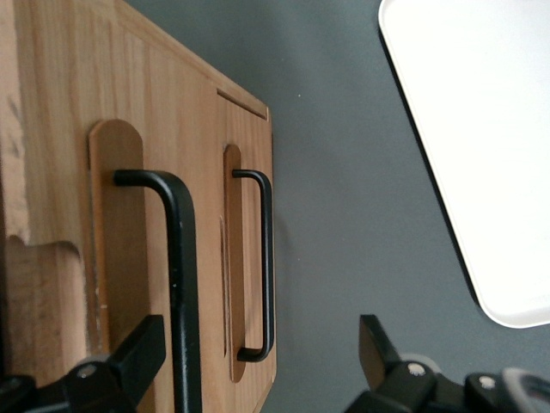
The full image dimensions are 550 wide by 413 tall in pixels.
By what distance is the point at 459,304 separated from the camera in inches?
14.31

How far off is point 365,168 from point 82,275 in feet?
1.03

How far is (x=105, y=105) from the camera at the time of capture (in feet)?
0.46

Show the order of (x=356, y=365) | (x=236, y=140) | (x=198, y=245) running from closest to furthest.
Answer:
(x=198, y=245), (x=236, y=140), (x=356, y=365)

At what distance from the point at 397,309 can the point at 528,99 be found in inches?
10.15

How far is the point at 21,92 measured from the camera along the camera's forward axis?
0.10m

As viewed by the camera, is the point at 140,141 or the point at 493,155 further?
the point at 493,155

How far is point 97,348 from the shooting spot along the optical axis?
128 millimetres

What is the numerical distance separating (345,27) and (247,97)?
0.471 feet

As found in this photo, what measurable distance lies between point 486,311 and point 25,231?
41.1cm

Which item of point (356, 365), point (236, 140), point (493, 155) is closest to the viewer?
point (236, 140)

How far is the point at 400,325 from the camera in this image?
1.257 feet

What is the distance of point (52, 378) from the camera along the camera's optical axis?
114 millimetres

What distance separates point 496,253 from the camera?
34.8cm

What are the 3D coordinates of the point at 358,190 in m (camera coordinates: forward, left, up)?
(0.381, -0.092, 0.019)

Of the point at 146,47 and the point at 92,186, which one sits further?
the point at 146,47

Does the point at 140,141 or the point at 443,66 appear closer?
the point at 140,141

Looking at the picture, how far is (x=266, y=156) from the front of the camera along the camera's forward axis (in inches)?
14.96

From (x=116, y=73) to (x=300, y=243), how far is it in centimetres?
29.5

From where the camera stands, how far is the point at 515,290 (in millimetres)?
347

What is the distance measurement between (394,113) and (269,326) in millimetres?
258

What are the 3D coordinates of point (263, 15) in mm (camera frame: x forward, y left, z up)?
(388, 18, 226)

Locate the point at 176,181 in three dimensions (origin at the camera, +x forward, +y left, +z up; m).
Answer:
(0.140, 0.043, 0.011)
